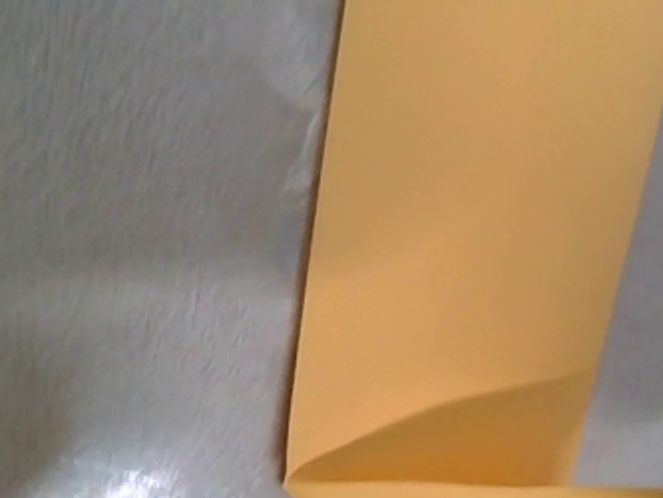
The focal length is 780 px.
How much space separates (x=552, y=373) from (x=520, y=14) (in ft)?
0.28

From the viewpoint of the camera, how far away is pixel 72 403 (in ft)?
0.33

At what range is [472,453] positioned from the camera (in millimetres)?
164

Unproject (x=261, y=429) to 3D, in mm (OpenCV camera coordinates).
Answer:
(-11, 28, 122)

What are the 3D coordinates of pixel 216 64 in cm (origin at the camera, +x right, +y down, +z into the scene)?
(-1.5, -2.3, 10.1)

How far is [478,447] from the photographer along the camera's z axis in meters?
0.17

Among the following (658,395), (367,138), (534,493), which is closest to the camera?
(367,138)

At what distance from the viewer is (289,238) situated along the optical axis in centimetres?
11.6

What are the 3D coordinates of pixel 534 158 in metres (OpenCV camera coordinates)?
(0.041, -0.018, 0.154)

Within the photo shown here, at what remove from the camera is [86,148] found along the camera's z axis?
0.09 m

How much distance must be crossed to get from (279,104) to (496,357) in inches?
3.14

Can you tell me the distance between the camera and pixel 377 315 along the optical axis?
0.439 feet

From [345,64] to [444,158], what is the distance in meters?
0.03

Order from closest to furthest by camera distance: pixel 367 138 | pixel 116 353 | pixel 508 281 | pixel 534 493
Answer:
1. pixel 116 353
2. pixel 367 138
3. pixel 508 281
4. pixel 534 493

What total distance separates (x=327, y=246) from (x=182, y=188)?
0.03 metres

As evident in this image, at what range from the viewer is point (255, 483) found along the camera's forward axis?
0.12 meters

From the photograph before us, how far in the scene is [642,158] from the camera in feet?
0.60

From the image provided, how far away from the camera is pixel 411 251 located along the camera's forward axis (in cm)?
13.5

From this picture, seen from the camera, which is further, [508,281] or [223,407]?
[508,281]

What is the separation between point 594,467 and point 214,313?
14.4 centimetres

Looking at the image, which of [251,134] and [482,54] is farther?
[482,54]

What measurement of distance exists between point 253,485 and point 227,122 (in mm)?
58
